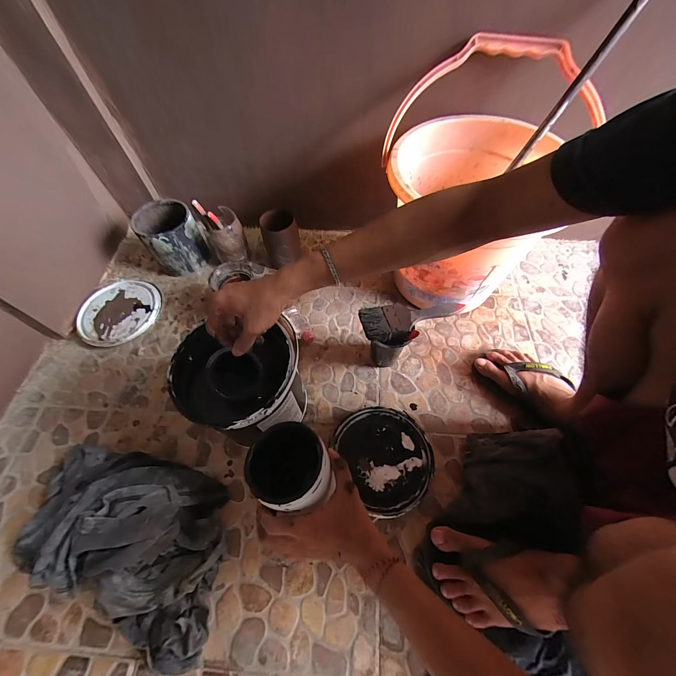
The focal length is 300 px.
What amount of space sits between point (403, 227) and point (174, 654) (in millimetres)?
617

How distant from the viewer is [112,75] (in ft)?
1.817

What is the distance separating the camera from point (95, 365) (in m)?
0.631

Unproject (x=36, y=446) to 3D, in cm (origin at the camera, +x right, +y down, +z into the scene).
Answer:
(-55.6, 20.0, 54.6)

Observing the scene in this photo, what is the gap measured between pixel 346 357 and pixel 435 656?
0.445 m

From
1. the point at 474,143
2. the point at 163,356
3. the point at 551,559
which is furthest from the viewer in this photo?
the point at 163,356

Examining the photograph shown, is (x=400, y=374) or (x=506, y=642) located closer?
(x=506, y=642)

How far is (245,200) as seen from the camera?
766 mm

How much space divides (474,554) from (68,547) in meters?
0.558

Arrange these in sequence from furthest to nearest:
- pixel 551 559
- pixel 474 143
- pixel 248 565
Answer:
1. pixel 474 143
2. pixel 248 565
3. pixel 551 559

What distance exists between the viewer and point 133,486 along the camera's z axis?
438 mm

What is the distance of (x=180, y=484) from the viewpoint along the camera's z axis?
0.480m

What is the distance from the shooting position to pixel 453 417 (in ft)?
1.827

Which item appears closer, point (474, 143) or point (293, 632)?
point (293, 632)

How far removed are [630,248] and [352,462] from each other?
45.5cm

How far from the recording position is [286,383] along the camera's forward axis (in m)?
0.413

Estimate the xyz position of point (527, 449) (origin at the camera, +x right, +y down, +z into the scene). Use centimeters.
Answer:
(28.5, 16.7, 44.6)

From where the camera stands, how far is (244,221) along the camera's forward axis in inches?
32.52

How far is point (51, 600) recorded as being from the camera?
0.436 meters

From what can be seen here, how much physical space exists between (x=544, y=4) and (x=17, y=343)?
109.4cm

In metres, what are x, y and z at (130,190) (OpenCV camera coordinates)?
(-0.520, -0.370, 0.742)

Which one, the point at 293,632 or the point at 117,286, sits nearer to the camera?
the point at 293,632

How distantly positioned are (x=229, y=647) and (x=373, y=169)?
901mm
